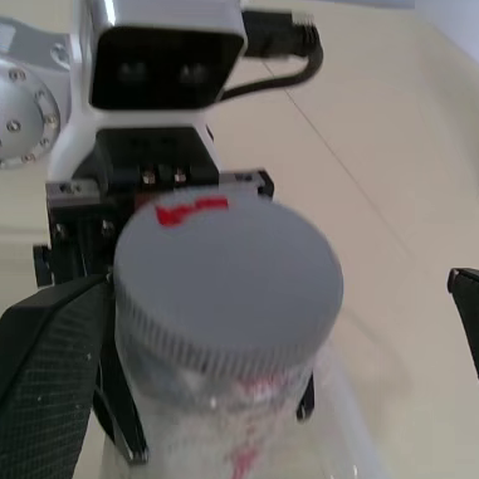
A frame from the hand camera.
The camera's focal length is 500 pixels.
is the ribbed grey lid thinner than 0.057 meters across
yes
What is the depth value of the ribbed grey lid? Give it in m. Round it.
0.10
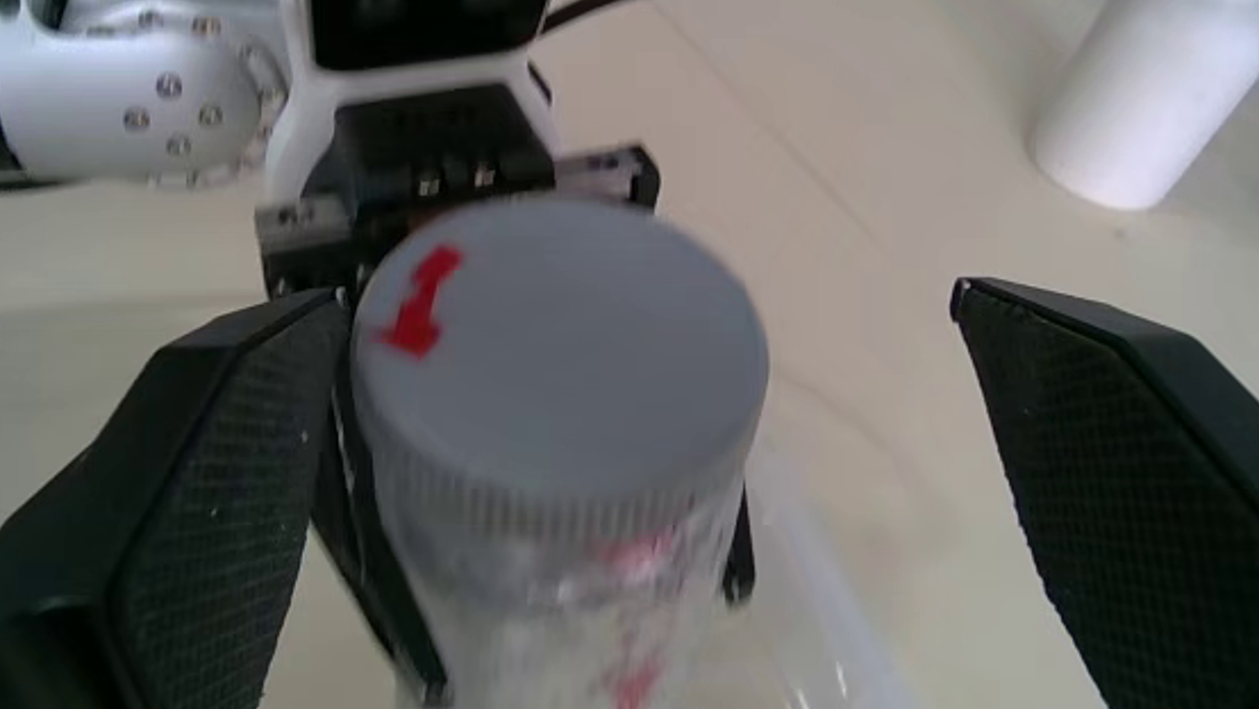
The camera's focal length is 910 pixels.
What is the depth value of the ribbed grey lid? Give it in m. Round it.
0.10
